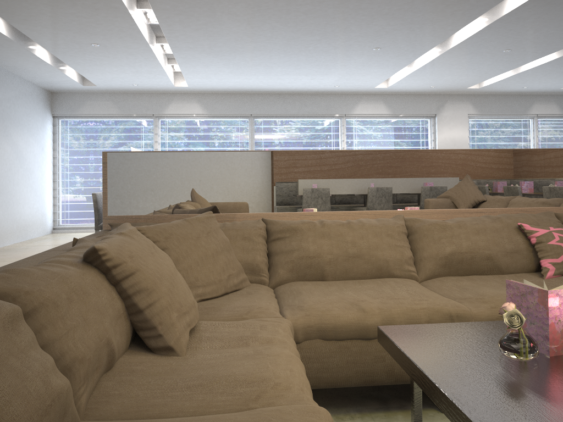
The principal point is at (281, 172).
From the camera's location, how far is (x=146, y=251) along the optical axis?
57.2 inches

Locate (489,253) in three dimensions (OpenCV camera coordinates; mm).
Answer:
(949, 366, 2216)

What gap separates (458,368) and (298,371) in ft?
1.22

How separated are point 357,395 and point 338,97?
764cm

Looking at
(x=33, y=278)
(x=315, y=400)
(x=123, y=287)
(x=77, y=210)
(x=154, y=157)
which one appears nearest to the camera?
(x=33, y=278)

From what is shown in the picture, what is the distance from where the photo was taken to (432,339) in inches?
51.5

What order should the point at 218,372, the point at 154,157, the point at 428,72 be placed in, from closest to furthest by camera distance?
the point at 218,372 → the point at 154,157 → the point at 428,72

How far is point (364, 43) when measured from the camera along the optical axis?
19.1 feet

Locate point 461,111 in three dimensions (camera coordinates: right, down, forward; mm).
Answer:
(3474, -1177, 9378)

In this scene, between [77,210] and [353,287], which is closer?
[353,287]

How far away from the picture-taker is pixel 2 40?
552 cm

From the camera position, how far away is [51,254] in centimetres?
151

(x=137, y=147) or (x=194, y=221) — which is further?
(x=137, y=147)

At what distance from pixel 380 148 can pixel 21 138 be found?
6199 millimetres

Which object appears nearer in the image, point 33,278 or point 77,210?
point 33,278

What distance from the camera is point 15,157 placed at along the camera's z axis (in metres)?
7.18

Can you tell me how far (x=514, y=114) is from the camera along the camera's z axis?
9.53 m

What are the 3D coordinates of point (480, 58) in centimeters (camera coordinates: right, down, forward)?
(271, -156, 664)

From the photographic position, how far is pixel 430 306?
1.73 metres

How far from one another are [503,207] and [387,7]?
2.70 meters

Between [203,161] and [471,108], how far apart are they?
320 inches

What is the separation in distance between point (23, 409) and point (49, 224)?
8.68 meters

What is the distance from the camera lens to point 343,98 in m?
9.15
